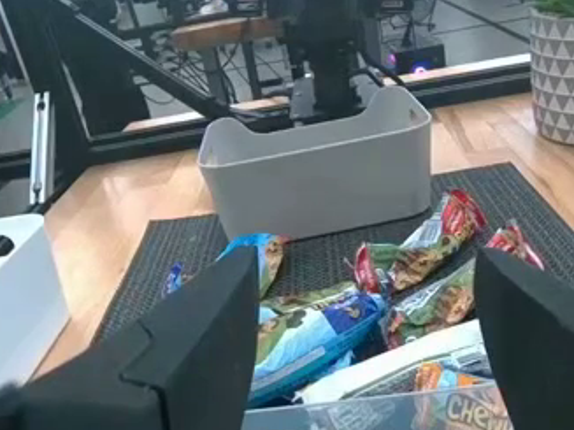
Input: Which is farther away in this picture, pixel (197, 311) or pixel (471, 27)? Reply in plain English.
Output: As for pixel (197, 311) and pixel (471, 27), the farther away is pixel (471, 27).
Input: Now find how far pixel (199, 225) is from pixel (330, 315). (Unit: mm) No need to be exact. Reply in plain English.
Output: Going straight from pixel (330, 315) to pixel (199, 225) covers 260mm.
Input: As seen in the photo, which lies farther from the camera: pixel (199, 225) or pixel (406, 301)? Reply in plain English.
Output: Comparing how far pixel (199, 225) and pixel (406, 301) are from the camera, the farther is pixel (199, 225).
